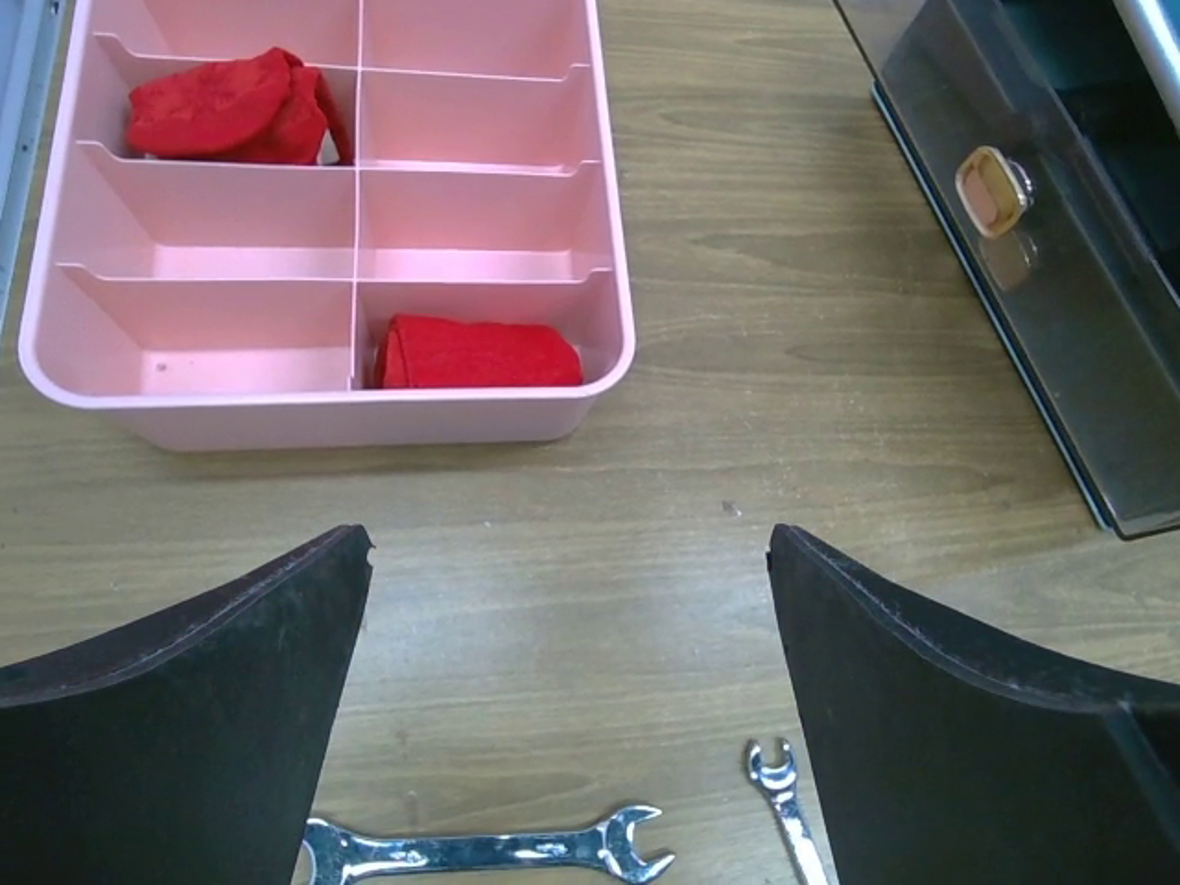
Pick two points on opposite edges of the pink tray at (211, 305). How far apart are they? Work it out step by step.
True size ~ 23.4 cm
Edges: (41, 224), (620, 224)
Size in the image = 620 - 41 = 579 px
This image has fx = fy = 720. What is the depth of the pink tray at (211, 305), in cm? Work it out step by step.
Depth = focal length * true size / size in the image = 720 * 23.4 / 579 = 29.1 cm
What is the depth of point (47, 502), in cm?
32.7
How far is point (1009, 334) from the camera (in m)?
0.443
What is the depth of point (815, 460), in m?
0.401
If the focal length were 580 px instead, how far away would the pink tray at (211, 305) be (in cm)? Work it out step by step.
Depth = focal length * true size / size in the image = 580 * 23.4 / 579 = 23.4 cm
